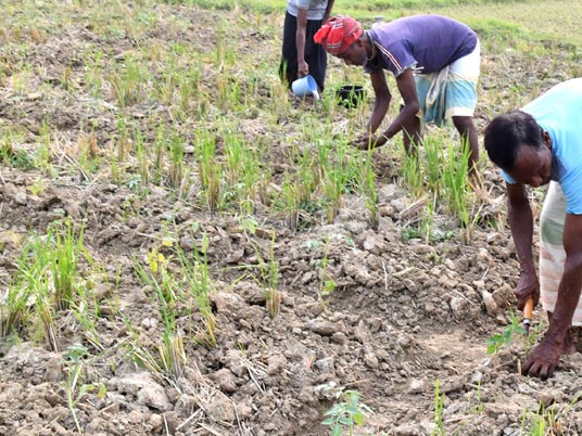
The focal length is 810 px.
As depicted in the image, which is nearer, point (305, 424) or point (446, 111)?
point (305, 424)

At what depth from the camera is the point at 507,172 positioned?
8.23ft

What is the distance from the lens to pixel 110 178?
466cm

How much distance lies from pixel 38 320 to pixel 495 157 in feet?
5.75

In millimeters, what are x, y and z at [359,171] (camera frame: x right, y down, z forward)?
(370, -247, 4321)

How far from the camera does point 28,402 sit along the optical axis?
2.74 m

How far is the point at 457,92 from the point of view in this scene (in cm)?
442

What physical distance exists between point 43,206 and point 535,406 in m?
2.77

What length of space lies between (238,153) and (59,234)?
1075 millimetres

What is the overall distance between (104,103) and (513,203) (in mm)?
3883

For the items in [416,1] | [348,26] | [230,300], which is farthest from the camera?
[416,1]

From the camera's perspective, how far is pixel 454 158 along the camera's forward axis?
437cm

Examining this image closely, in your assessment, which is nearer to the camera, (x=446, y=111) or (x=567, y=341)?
(x=567, y=341)

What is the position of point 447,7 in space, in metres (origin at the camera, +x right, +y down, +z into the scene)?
(2.94, -3.98, 14.89)

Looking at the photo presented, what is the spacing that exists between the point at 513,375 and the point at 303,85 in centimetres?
350

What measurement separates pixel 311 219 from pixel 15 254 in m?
1.37

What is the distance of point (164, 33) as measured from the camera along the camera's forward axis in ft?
30.0

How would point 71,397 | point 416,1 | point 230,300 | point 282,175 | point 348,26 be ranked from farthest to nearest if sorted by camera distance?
point 416,1 → point 282,175 → point 348,26 → point 230,300 → point 71,397

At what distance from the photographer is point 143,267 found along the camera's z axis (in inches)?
146

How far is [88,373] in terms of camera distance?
289cm

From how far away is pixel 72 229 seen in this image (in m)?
4.07

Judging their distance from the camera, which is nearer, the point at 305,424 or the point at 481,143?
the point at 305,424

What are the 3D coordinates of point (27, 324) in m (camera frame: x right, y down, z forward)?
(-0.97, 0.39, 3.18)
